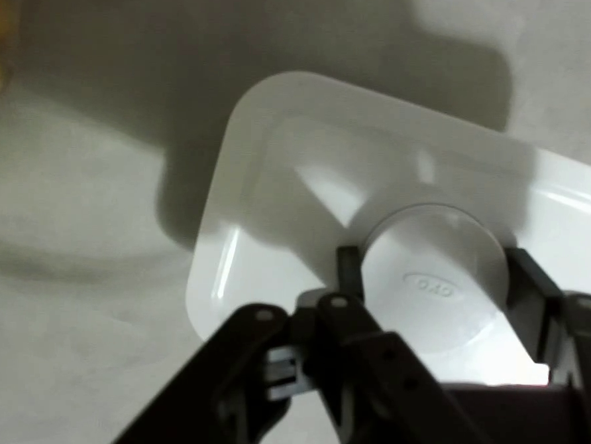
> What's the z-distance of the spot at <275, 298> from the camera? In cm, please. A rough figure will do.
The distance from the camera to the spot at <275, 298> is 19 centimeters.
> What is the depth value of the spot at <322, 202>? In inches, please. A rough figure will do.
From the lens, the spot at <322, 202> is about 7 inches away.
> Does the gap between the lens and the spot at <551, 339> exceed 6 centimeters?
Yes
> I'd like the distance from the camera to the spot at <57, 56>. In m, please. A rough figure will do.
Along the camera's viewing axis, the spot at <57, 56> is 0.18 meters out.
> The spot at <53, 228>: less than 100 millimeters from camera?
No
